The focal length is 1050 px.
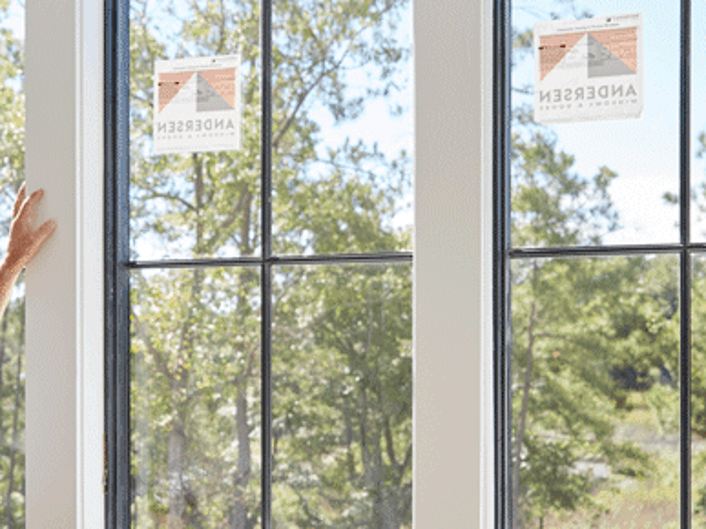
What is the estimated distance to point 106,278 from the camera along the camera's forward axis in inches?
100.0

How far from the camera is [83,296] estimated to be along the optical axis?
2.47 m

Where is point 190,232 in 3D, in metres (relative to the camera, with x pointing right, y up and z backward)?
(-0.39, 0.08, -2.53)

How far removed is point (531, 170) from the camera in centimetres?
231

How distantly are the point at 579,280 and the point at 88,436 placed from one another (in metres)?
1.18

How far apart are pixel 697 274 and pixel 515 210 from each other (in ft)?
1.29

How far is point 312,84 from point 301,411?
2.48 ft

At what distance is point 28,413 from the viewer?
2469mm

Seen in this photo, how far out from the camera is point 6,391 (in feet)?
8.61

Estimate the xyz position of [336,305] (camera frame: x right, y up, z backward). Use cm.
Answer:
(-4, -9, -241)

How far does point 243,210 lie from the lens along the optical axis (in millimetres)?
2491

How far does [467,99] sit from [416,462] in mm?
768

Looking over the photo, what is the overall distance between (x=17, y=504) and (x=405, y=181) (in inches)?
50.3

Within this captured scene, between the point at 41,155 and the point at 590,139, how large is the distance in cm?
127

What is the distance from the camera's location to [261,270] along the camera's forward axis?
2.46m

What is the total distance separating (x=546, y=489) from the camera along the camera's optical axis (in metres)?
2.26

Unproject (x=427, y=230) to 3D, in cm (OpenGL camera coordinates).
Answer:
(15, 7, -225)

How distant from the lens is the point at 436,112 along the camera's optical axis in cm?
226
